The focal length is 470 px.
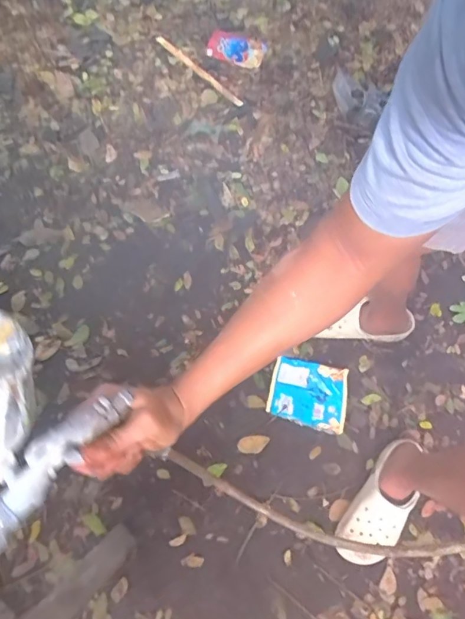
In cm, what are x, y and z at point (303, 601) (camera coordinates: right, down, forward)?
(13.4, 55.2, 88.3)

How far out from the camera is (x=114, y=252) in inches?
43.71

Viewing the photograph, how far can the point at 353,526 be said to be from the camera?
0.894 metres

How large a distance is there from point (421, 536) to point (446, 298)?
521 mm

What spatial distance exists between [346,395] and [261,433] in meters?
0.203

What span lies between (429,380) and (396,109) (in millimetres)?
835

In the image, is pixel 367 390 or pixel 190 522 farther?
pixel 367 390

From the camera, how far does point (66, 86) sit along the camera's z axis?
4.158ft

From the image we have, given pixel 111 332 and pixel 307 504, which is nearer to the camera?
pixel 307 504

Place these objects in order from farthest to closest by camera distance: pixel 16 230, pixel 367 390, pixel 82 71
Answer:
pixel 82 71 > pixel 16 230 > pixel 367 390

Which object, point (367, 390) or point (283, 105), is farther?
point (283, 105)

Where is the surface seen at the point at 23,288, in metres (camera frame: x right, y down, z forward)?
(-0.488, -0.049, 1.091)

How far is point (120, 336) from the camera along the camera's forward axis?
3.435ft

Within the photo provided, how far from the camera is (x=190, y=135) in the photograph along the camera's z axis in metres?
1.207

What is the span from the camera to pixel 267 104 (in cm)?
123.2

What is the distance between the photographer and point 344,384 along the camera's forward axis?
1.022 m

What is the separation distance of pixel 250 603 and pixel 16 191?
3.459ft

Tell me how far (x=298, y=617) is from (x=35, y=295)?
0.867m

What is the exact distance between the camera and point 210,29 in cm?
131.9

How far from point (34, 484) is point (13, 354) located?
118 mm

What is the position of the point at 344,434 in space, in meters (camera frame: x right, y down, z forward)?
(0.239, 0.266, 0.997)

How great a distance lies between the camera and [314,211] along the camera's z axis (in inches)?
45.29

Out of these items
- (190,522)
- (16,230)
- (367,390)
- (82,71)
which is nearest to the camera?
(190,522)
